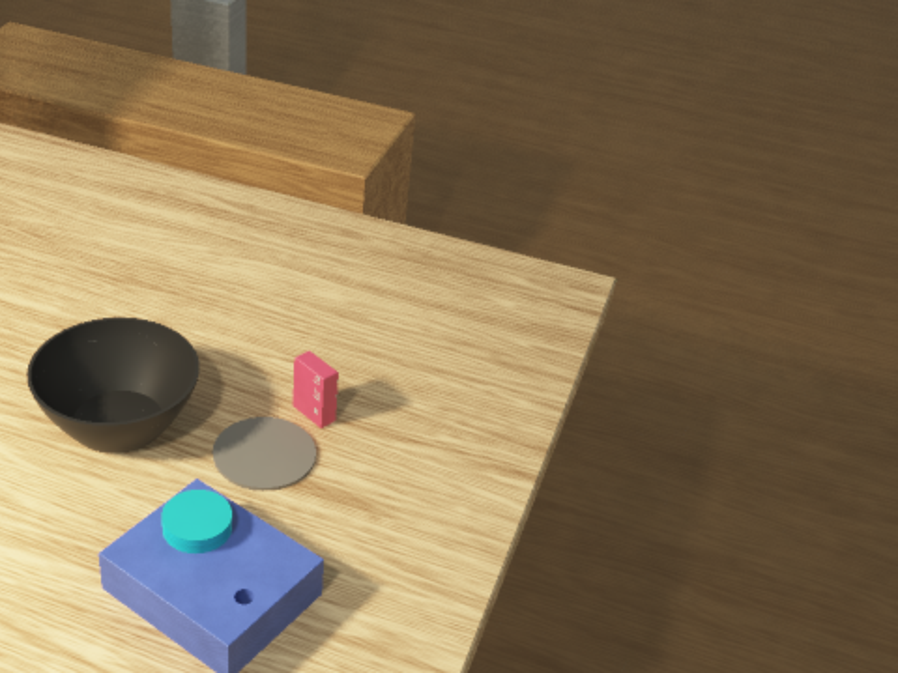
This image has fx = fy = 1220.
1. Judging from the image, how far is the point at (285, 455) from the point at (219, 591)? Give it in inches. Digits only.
7.8
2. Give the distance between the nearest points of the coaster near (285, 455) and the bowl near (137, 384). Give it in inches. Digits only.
1.6
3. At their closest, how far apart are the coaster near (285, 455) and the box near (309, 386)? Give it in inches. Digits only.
0.6
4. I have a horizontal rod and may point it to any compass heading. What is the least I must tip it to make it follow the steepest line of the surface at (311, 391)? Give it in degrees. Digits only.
90
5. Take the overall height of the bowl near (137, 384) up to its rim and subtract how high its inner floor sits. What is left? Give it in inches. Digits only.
2.4
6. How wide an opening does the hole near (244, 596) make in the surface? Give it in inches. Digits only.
0.6
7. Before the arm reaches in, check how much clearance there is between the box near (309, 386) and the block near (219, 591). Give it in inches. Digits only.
5.9
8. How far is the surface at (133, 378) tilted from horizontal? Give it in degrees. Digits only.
56
